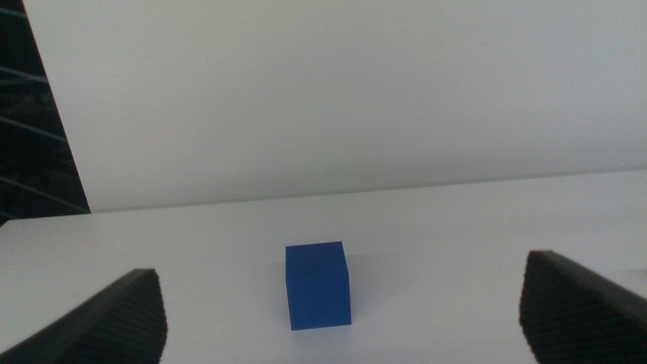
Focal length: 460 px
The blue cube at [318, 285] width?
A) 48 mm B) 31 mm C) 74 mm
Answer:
A)
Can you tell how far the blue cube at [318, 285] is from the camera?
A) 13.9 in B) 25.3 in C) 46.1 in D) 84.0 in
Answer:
A)
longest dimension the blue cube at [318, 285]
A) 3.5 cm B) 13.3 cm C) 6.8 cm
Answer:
C)
